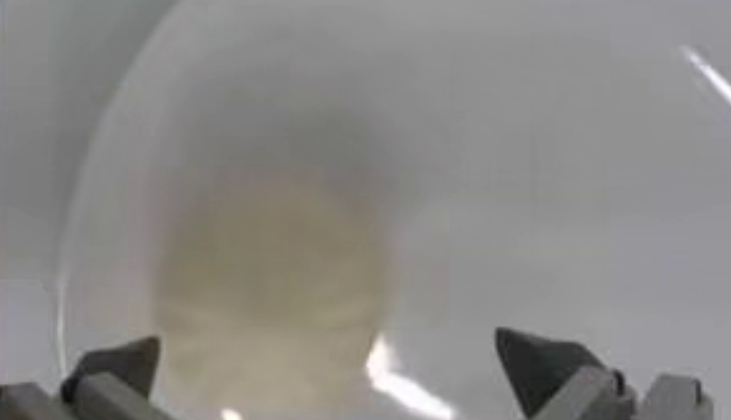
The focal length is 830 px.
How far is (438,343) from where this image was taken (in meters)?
0.311

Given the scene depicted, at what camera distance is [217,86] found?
27.6cm

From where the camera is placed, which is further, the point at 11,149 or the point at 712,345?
the point at 712,345

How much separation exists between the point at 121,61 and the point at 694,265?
0.222 metres

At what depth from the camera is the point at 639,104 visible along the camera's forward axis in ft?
1.003

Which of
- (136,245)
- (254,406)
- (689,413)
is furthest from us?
(254,406)

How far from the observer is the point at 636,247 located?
31.4cm

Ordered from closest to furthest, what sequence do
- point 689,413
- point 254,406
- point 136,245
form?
point 689,413
point 136,245
point 254,406

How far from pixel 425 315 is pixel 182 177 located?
102 millimetres

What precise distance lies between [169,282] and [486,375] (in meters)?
0.122

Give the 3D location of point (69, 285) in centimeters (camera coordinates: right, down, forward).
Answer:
(-9.9, 2.5, 27.1)

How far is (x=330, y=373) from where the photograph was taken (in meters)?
0.306

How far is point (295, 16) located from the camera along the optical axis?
0.277m

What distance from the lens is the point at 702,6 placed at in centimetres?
29.7

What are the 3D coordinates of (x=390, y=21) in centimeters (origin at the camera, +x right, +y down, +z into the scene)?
(0.8, -6.6, 28.6)

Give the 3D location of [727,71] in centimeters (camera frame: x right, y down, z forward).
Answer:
(12.9, -5.0, 30.5)

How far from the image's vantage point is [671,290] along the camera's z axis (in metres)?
0.318

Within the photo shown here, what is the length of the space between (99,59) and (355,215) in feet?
0.350

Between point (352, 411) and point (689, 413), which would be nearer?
point (689, 413)

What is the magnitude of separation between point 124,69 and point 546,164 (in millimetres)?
155

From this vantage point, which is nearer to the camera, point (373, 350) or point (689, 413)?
point (689, 413)

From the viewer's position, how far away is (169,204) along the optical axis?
28.0 centimetres
